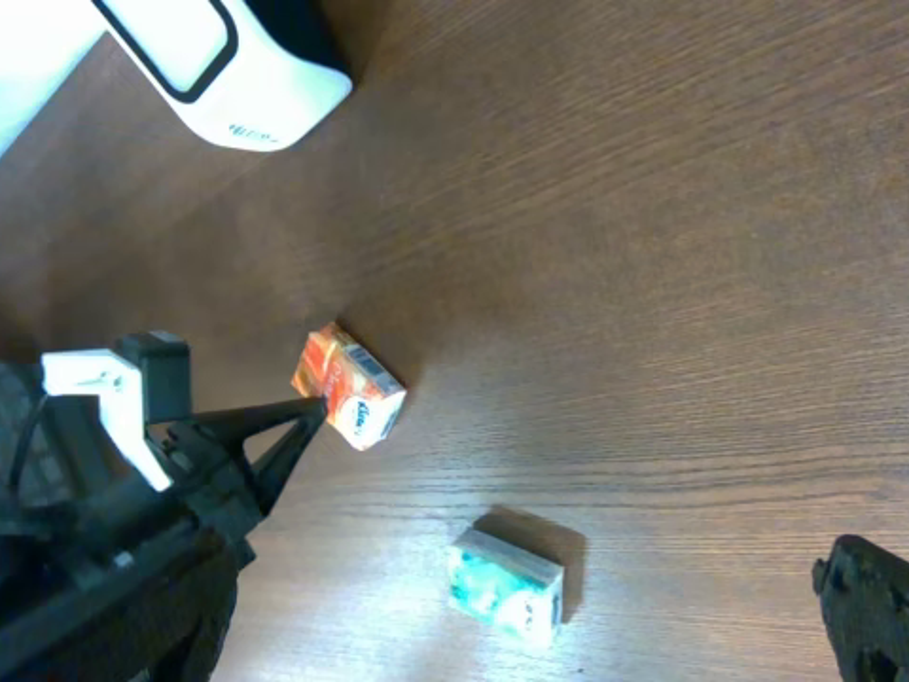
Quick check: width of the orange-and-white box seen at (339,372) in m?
0.046 meters.
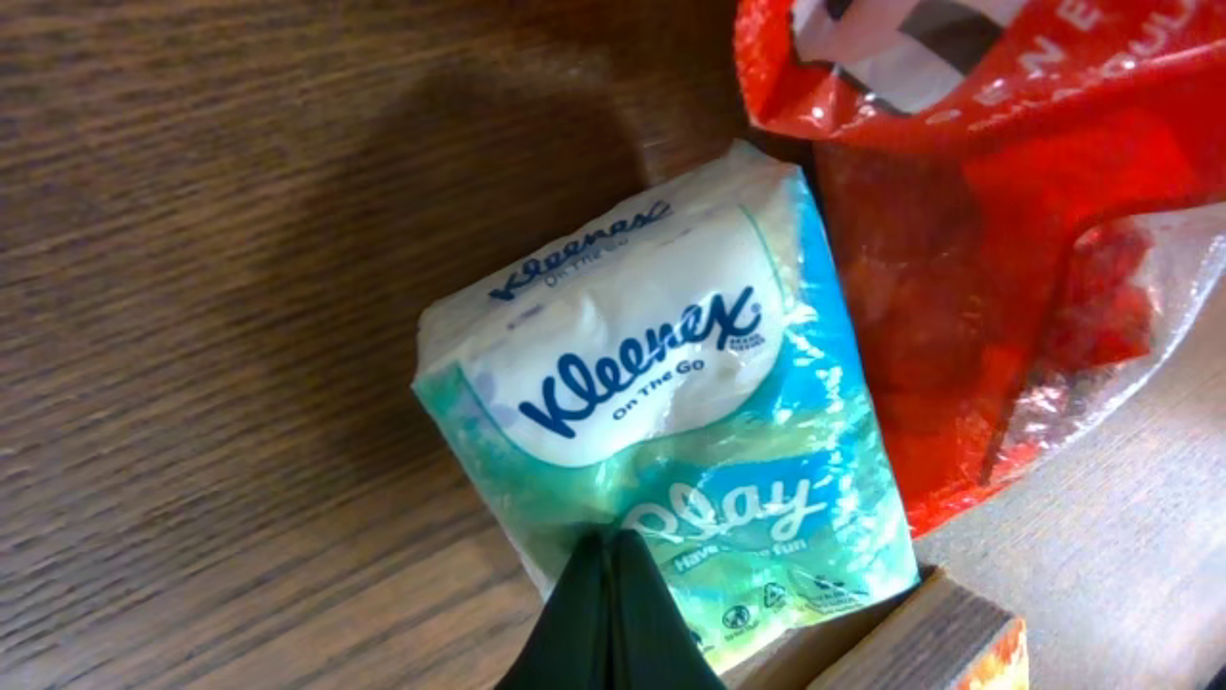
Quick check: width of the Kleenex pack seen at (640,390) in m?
0.052 meters.
